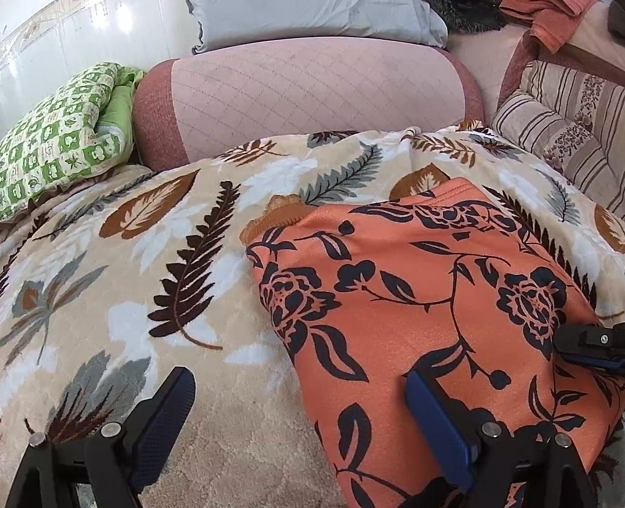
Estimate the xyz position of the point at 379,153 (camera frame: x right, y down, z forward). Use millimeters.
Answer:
(101, -152, 406)

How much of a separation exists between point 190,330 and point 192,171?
30.5 centimetres

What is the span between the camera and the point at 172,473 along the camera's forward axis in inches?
4.52

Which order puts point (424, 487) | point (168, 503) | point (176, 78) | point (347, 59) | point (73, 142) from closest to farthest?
point (424, 487)
point (168, 503)
point (73, 142)
point (176, 78)
point (347, 59)

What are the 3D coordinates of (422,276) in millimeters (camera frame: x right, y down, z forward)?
(64, 12, 159)

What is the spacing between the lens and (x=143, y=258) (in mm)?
260

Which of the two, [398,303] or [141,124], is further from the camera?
[141,124]

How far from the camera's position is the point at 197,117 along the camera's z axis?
1.473 feet

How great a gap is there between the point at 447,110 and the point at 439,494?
701mm

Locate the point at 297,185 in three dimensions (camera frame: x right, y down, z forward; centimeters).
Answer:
(-1.7, -8.4, 34.3)

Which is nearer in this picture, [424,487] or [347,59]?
[424,487]

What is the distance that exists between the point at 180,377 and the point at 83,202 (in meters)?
0.438

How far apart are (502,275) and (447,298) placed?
51mm

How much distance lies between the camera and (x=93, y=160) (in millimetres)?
345

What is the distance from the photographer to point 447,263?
0.542ft

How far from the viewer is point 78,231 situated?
1.006 feet

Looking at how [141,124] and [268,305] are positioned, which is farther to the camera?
[141,124]

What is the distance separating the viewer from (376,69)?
1.633 feet

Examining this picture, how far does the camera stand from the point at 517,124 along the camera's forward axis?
0.512 m

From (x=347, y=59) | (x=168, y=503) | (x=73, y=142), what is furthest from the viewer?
(x=347, y=59)

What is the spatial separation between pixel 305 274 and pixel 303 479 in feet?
0.390

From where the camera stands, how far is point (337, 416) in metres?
0.105

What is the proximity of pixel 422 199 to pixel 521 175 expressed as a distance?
0.286 m
